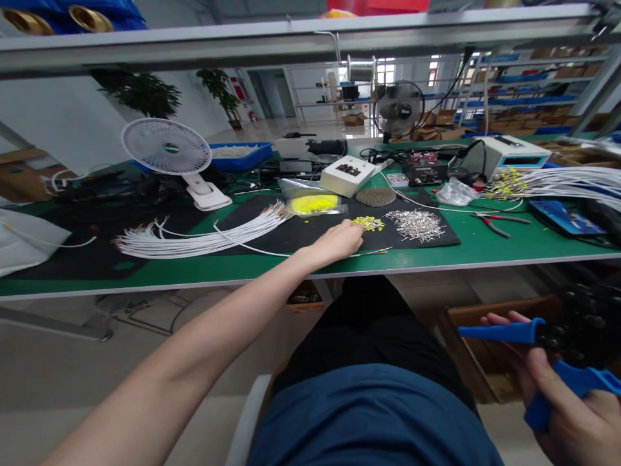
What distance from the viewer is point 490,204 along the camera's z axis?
47.0 centimetres

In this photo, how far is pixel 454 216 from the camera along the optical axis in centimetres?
45.6

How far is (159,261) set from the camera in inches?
21.14

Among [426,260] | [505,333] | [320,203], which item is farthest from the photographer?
[320,203]

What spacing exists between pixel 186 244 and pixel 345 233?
386mm

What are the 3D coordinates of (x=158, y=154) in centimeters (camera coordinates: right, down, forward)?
(-36.1, -25.8, 60.7)

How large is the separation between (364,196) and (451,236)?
0.29 meters

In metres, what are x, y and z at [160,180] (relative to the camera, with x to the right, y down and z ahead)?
(-0.458, -0.220, 0.777)

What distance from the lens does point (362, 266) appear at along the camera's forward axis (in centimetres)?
38.7

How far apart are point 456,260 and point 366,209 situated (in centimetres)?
29.8

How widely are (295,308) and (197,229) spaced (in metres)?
0.73

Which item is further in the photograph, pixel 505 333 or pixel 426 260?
pixel 426 260

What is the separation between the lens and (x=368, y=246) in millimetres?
435

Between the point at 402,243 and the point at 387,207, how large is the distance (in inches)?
7.34

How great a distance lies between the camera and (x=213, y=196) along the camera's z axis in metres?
0.74

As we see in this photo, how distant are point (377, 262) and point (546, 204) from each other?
0.52 meters

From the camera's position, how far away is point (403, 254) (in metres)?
0.39

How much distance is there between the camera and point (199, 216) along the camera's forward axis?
2.350 ft

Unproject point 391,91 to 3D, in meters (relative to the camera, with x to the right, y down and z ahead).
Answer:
(0.520, -1.206, 1.212)

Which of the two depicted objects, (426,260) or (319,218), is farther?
(319,218)

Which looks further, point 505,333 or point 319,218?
point 319,218

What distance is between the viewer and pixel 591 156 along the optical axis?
408 mm

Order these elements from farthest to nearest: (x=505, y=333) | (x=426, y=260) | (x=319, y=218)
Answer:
(x=319, y=218)
(x=426, y=260)
(x=505, y=333)
